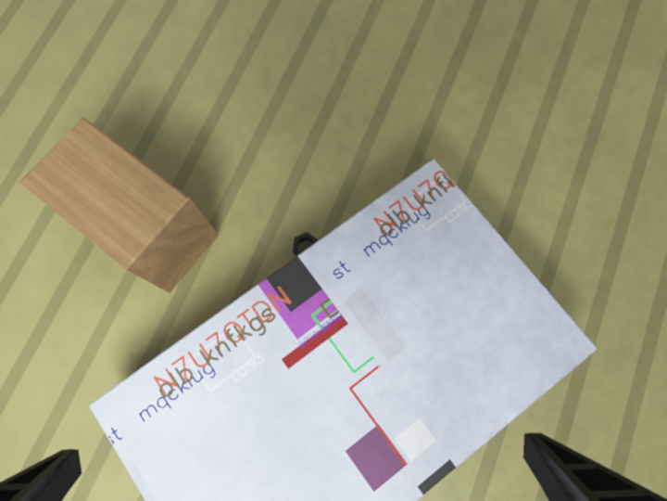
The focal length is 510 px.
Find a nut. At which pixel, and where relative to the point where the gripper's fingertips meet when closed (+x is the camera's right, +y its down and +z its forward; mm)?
(300,239), offset (-15, -55, 220)

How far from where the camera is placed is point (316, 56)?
383 millimetres

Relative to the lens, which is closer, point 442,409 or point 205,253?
point 442,409

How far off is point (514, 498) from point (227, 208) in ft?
0.851

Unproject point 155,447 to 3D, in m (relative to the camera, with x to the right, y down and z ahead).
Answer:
(-0.093, 0.103, 0.267)

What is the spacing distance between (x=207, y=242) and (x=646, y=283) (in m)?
0.293

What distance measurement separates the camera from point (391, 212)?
299 mm

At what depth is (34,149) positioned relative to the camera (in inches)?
14.33

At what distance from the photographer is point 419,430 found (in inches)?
10.58

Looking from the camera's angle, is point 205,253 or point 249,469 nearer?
point 249,469

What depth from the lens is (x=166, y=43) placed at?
38.6 centimetres

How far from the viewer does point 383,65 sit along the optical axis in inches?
15.00

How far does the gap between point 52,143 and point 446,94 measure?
0.287 metres

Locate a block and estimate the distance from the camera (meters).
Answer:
(121, 205), 0.274 meters

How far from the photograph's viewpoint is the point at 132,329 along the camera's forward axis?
1.089ft

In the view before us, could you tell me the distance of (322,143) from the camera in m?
0.365

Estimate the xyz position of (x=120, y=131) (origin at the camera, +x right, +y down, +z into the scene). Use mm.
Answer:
(-153, -86, 368)

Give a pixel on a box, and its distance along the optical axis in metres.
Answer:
(350, 364), 0.277 metres

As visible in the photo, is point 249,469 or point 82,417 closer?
point 249,469

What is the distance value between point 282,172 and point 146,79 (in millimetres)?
126
